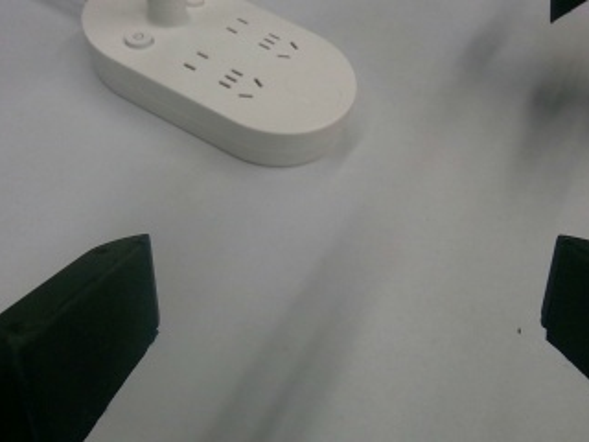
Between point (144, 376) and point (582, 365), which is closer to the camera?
point (582, 365)

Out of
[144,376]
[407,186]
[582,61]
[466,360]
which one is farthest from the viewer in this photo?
[582,61]

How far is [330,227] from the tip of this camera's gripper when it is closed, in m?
0.12

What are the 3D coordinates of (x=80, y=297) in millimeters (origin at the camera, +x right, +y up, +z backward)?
(-34, -12, -66)

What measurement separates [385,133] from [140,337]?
0.753 feet

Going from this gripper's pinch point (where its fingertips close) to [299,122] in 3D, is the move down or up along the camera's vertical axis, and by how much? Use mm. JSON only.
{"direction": "up", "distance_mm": 63}

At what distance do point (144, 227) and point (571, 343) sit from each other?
0.637ft

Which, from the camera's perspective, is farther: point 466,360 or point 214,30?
point 214,30

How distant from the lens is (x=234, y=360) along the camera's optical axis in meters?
0.19

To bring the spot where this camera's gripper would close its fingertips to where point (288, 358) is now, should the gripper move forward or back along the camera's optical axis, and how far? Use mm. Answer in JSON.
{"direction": "forward", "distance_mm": 79}

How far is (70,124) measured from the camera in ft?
0.79

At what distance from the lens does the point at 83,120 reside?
0.24 m

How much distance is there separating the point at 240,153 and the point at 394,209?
9.9 cm

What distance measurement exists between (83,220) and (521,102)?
0.32 m

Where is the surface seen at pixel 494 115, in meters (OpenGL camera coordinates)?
(0.153, 0.081, -0.298)

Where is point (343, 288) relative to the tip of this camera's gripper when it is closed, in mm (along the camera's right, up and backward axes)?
(11, -28, -100)

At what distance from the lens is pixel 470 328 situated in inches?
8.29

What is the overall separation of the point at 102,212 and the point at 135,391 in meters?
0.09

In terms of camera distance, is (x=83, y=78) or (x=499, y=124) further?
(x=499, y=124)

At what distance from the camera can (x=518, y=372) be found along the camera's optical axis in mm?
202

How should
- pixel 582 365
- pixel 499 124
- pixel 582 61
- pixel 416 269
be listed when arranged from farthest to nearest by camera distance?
pixel 582 61
pixel 499 124
pixel 416 269
pixel 582 365

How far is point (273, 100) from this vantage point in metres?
0.23

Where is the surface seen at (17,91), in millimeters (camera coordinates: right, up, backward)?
(-167, 79, -248)

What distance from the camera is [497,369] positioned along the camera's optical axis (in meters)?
0.20

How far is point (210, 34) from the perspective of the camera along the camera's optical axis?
252 mm

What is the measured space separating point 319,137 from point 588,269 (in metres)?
0.17

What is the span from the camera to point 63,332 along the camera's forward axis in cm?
6.2
